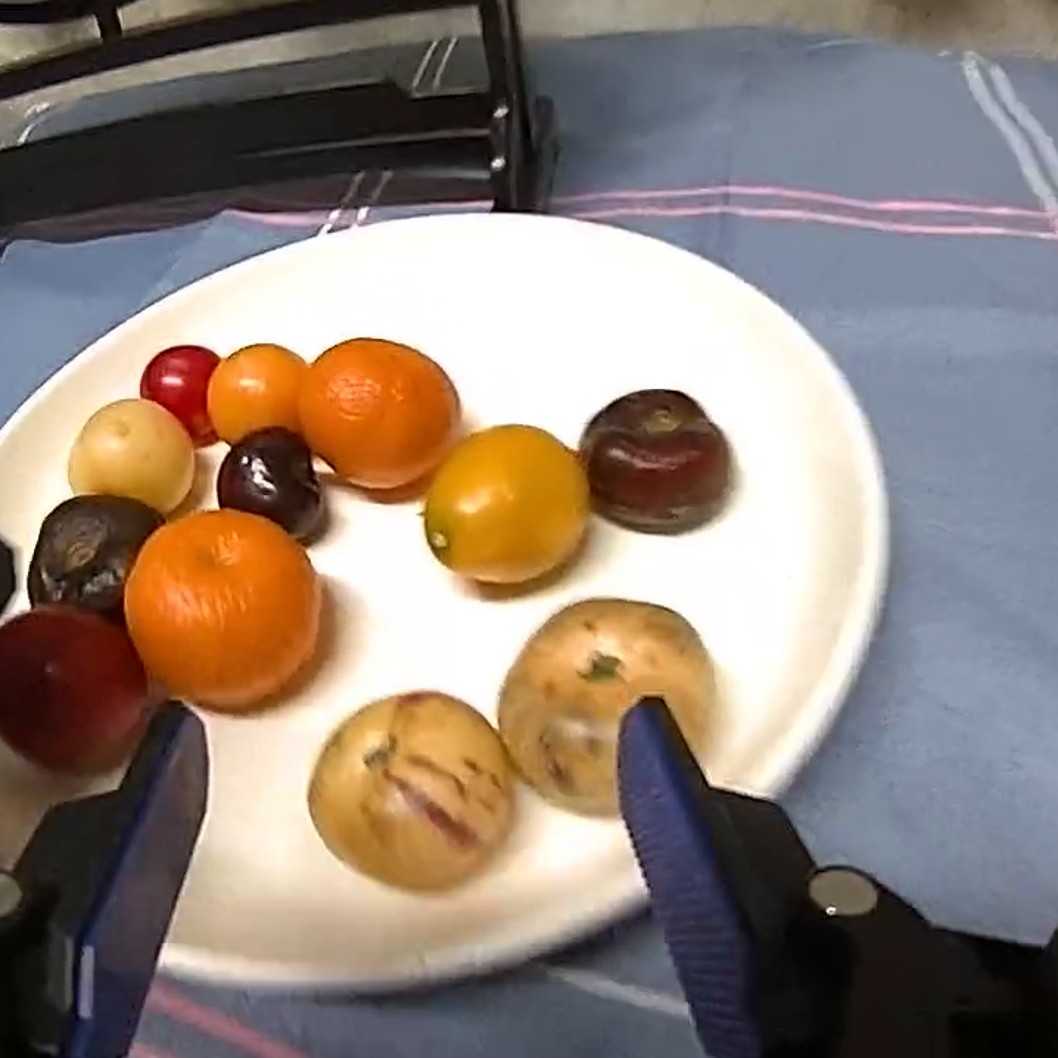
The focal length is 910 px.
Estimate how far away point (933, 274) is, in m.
0.268
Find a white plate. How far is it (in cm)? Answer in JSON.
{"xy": [547, 316], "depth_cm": 28.4}
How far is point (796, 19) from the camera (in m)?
0.816
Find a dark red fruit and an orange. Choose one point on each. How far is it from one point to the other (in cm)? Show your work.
Dark red fruit: pixel (64, 688), depth ≈ 18.9 cm
Orange: pixel (220, 588), depth ≈ 19.7 cm
Gap in the image plane ≈ 4.2 cm
Depth gap = 19.7 - 18.9 = 0.8 cm
Distance = √(gap in the image plane² + depth gap²) = √(4.2² + 0.8²) = 4.3 cm
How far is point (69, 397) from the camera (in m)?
0.288
